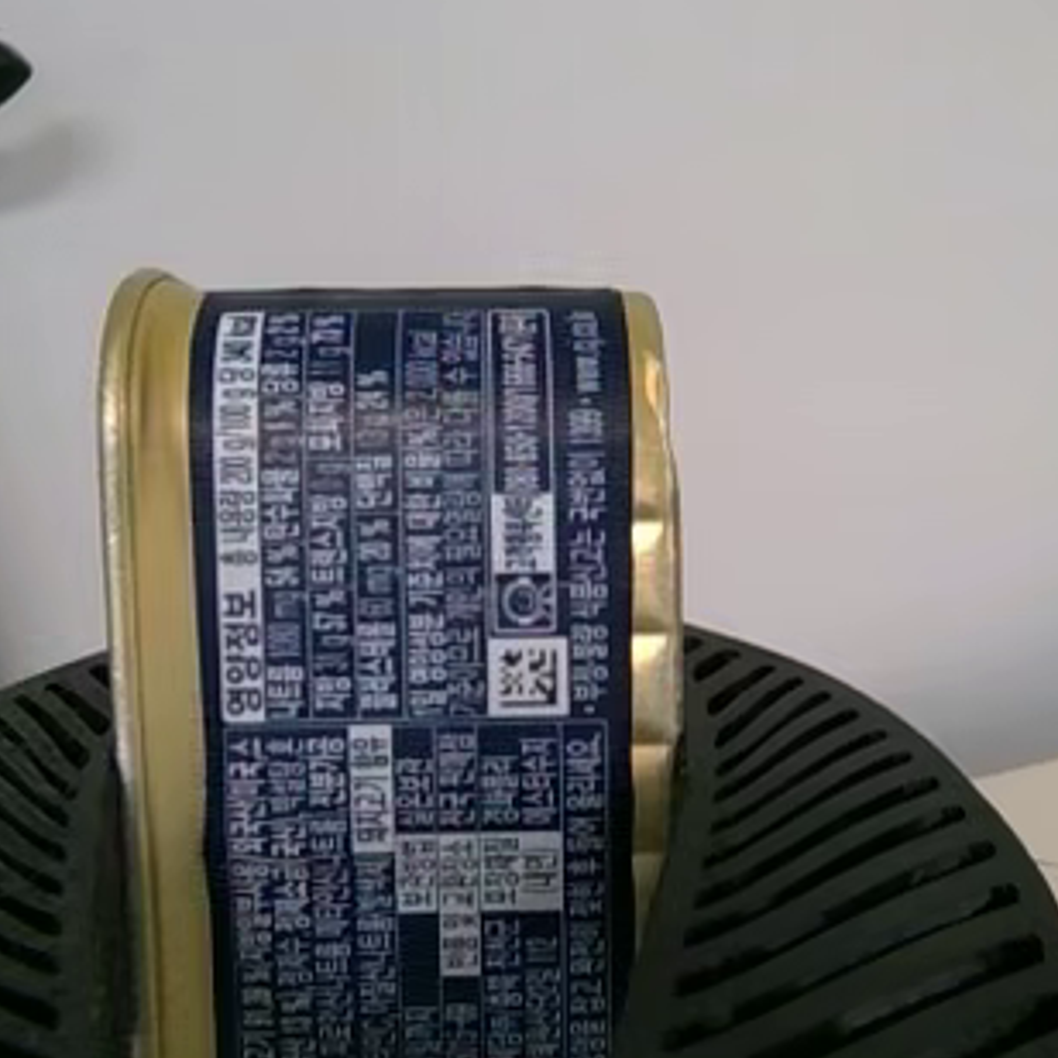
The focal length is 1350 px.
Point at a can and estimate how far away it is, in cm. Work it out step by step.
Position in the image: (393, 747)
Endpoints: (120, 771), (673, 748)
Size in the image = √((673 − 120)² + (771 − 748)²) = 553 px
Physical size ≈ 4.4 cm
Distance from the camera = focal length × physical size ÷ size in the image = 1350 × 4.4 ÷ 553 = 10.7 cm
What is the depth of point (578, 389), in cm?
10.6
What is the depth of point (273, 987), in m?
0.109
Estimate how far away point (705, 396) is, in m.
0.561
